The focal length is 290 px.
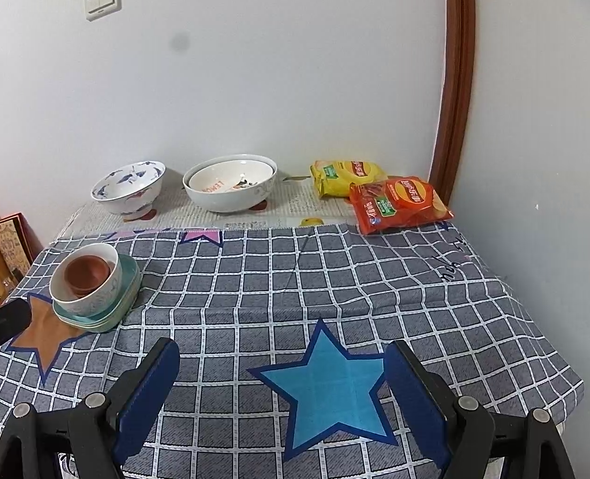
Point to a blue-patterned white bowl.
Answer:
[129, 187]

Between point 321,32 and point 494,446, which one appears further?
point 321,32

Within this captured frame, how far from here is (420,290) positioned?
1.215 ft

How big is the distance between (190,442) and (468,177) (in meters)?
0.762

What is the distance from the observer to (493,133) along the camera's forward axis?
0.497 meters

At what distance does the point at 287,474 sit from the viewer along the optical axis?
0.203 meters

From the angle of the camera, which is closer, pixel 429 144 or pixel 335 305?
pixel 335 305

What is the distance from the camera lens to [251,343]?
328 millimetres

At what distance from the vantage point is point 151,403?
7.5 centimetres

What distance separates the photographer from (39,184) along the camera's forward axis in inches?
22.92

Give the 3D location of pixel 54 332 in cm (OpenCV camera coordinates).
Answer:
(-36.7, 13.3, 31.0)

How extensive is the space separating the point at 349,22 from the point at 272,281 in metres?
0.570

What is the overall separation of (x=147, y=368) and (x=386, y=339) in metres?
0.308

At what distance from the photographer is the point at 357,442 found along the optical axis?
0.228 metres

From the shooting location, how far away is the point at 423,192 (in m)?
0.511

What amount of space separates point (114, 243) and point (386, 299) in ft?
1.554

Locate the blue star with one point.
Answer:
(328, 395)

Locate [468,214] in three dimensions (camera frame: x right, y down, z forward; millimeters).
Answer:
(441, -72, 639)

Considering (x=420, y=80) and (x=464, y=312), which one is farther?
(x=420, y=80)
